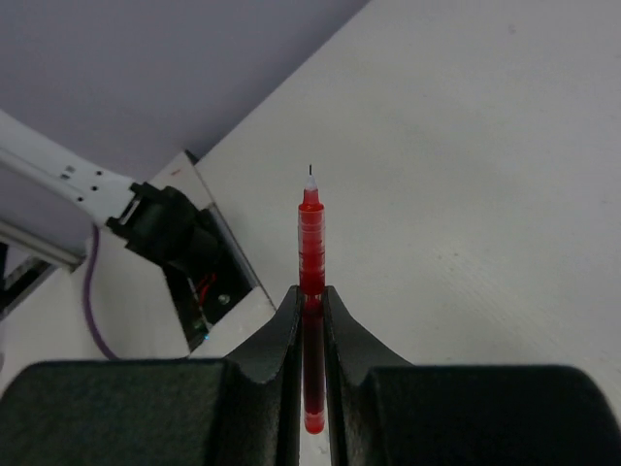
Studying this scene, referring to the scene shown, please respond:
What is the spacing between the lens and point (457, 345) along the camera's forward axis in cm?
33.8

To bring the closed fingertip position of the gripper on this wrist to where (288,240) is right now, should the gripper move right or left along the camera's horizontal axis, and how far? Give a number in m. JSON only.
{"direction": "left", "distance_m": 0.037}

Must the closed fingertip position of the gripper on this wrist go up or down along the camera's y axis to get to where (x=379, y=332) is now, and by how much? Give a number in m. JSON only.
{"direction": "down", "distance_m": 0.075}

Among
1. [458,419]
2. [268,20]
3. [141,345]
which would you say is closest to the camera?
[458,419]

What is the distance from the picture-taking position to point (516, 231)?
14.21 inches

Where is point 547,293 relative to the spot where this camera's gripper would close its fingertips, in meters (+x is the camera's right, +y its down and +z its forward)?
(0.197, 0.029, 0.173)

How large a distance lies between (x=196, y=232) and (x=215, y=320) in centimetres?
11.6

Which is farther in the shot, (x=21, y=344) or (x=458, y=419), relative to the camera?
(x=21, y=344)

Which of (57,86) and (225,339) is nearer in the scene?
(225,339)

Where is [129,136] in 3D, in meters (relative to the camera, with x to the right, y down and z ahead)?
(-0.334, -0.181, 0.671)

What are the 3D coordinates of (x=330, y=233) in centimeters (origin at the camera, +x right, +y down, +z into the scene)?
(1.5, -0.7, 47.2)

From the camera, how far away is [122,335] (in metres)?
0.562

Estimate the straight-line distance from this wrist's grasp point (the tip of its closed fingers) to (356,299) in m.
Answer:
0.268

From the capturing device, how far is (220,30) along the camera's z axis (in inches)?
25.33

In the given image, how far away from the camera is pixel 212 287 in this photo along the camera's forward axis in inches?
20.18

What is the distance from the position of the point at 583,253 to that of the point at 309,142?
0.384m

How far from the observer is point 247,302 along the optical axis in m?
0.473

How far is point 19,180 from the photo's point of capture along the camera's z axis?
63.0 centimetres

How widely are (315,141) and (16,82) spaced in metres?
0.448

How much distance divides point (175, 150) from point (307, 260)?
67.2 centimetres

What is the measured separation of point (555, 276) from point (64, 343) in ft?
2.322

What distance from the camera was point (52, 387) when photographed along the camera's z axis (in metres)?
0.033

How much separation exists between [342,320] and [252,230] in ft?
1.476

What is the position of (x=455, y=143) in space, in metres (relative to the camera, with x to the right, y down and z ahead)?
(0.161, -0.112, 0.445)

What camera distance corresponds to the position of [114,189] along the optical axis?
1.379 ft

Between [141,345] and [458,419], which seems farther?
[141,345]

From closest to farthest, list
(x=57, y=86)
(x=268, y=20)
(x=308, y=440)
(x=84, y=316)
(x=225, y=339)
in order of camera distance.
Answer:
(x=308, y=440) → (x=225, y=339) → (x=57, y=86) → (x=84, y=316) → (x=268, y=20)
